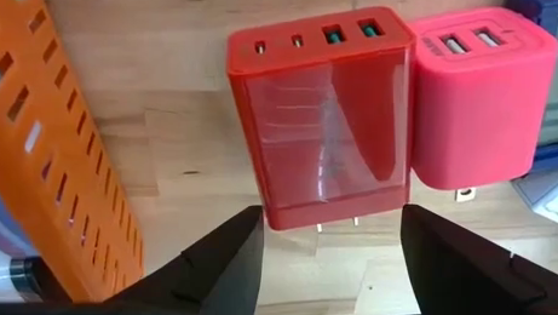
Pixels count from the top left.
### What's the depth of the orange tray seen at x=30, y=110 in this frame? No need to be exact.
8 centimetres

### Which is the far one, the spot at x=196, y=152 or the red charger seen at x=321, y=110?
the spot at x=196, y=152

### Range to the spot at x=494, y=132? No need to be exact.
10 centimetres

### what depth is the pink charger seen at x=478, y=98 at
No need to be exact.
9 centimetres

### What's the z-distance of the spot at x=443, y=166 from the camera? No need to be exact.
10 centimetres

### What distance is the spot at x=1, y=210 from the camera at? No need to be exact.
10 centimetres

### Guess how far the spot at x=197, y=301 is from the lens. No need to be exact.
6 centimetres

